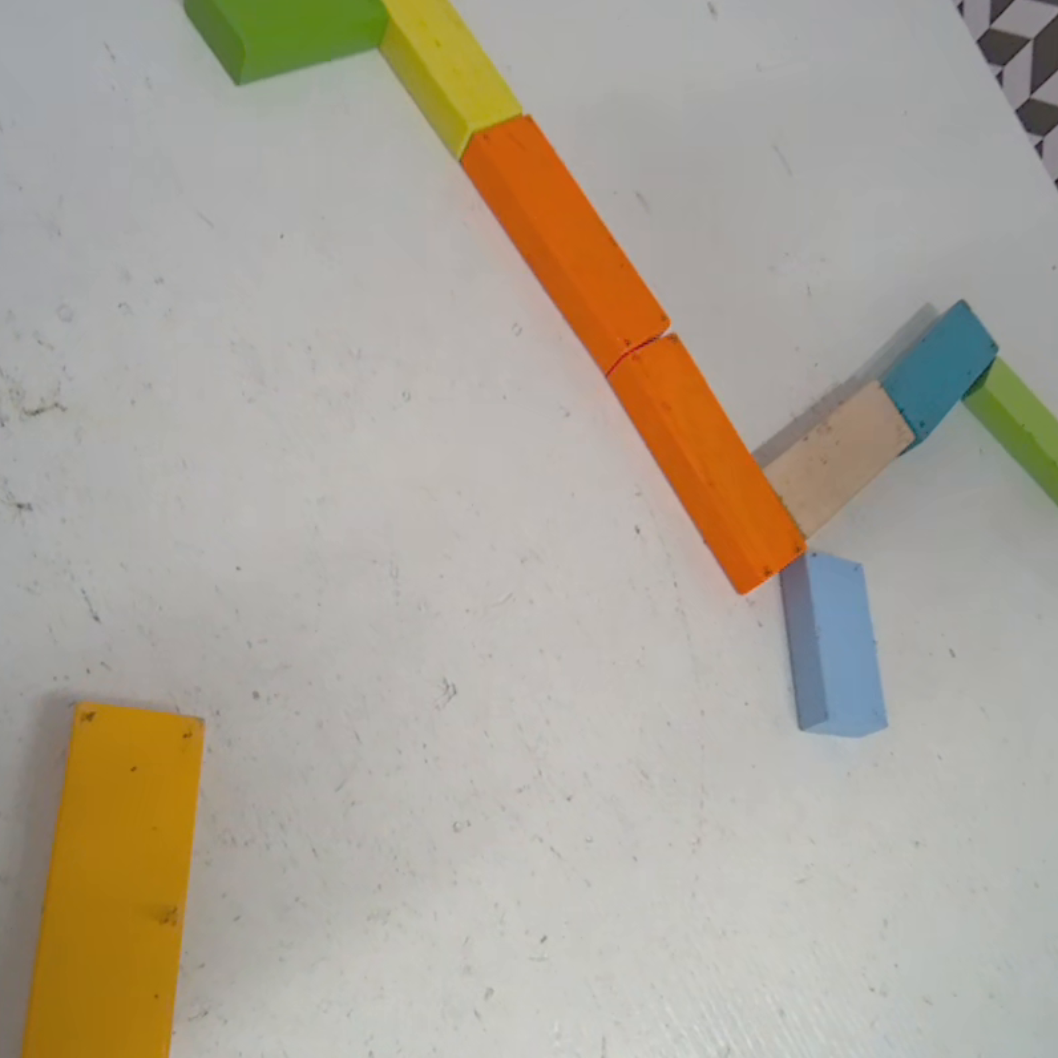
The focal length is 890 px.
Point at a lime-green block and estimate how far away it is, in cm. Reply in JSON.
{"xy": [282, 8], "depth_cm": 29.0}
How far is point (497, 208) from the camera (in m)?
0.32
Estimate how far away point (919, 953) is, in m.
0.31
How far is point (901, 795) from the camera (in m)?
0.33
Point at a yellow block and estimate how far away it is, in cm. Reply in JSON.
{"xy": [96, 1038], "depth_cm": 18.9}
